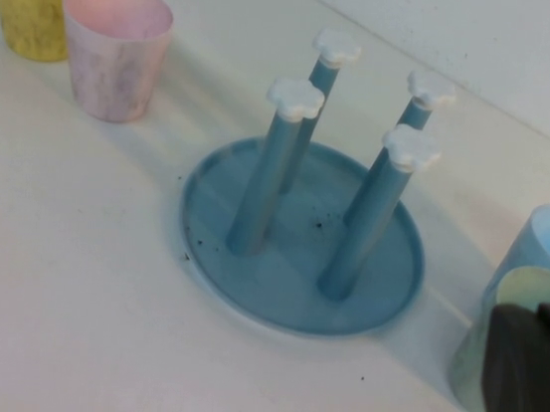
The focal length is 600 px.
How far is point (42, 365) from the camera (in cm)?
33.0
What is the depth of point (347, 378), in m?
0.381
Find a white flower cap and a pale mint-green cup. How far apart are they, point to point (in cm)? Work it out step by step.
White flower cap: pixel (297, 99), depth ≈ 32.7 cm
Pale mint-green cup: pixel (527, 287), depth ≈ 37.7 cm
Offset across the image ≈ 18.0 cm
Depth offset = 37.7 − 32.7 = 5.0 cm
Straight-line distance = √(offset across the image² + depth offset²) = √(18.0² + 5.0²) = 18.7 cm
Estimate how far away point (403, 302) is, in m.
0.431
